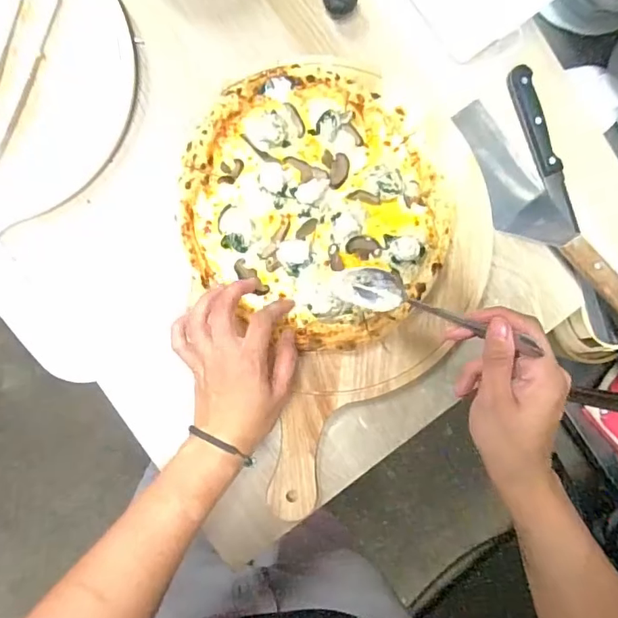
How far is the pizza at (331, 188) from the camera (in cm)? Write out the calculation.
Edges: (315, 62), (315, 350)
Actual size ~ 28.0 cm
Size in the image = 350 - 62 = 288 px
Focal length ~ 490 px
Depth = focal length * actual size / size in the image = 490 * 28.0 / 288 = 47.6 cm
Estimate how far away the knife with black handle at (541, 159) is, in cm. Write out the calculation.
Edges: (519, 65), (574, 232)
Actual size ~ 19.0 cm
Size in the image = sqrt((574 - 519)**2 + (232 - 65)**2) = 176 px
Depth = focal length * actual size / size in the image = 490 * 19.0 / 176 = 52.9 cm
